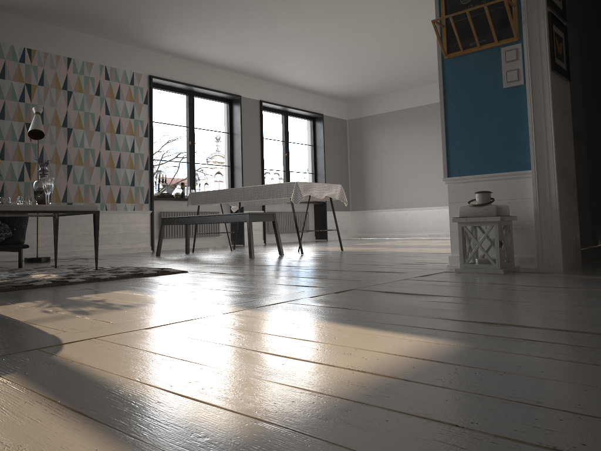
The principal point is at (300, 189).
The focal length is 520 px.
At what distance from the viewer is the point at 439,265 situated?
11.8ft

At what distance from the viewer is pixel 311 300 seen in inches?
82.1

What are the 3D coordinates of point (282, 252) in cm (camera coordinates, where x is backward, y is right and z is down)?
(-544, -19, 66)

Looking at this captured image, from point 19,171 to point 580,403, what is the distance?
672 cm

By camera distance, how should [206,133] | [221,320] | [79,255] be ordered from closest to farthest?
[221,320] < [79,255] < [206,133]

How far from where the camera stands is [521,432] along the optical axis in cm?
74

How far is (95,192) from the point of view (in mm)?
7015

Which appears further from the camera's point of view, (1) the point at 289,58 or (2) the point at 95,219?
(1) the point at 289,58

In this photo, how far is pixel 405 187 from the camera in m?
10.5

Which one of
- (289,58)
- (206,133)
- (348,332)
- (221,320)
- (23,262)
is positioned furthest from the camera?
(206,133)

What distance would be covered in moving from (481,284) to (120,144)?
6.05 m

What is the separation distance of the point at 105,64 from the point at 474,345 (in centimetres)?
710

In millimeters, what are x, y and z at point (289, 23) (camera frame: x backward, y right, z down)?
(-6901, -152, -2216)

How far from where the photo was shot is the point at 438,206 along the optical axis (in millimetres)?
10016

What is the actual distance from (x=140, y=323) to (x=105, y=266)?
2.64 metres

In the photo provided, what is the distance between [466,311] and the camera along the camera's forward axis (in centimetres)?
173

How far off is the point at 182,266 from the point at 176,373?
10.7 ft

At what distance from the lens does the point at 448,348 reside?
123 centimetres

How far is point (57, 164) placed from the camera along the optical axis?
6664 millimetres

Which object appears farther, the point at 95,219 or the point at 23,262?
the point at 23,262

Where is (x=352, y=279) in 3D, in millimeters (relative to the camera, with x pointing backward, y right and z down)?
(-2880, 288, 495)

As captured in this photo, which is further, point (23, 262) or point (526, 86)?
point (23, 262)

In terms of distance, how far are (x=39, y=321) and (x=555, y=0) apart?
3291mm
